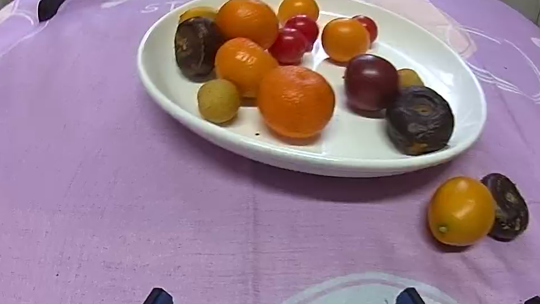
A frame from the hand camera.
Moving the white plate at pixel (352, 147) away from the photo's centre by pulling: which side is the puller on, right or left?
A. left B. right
B.
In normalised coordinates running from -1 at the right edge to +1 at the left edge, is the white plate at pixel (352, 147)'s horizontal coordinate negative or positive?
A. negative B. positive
A.
